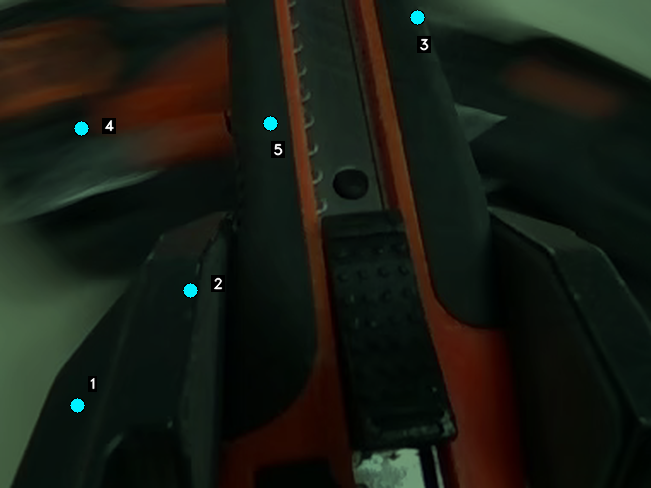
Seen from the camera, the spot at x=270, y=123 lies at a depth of 4 inches.
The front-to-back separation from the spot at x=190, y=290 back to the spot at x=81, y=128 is 6 inches.
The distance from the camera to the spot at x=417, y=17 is 4 inches.
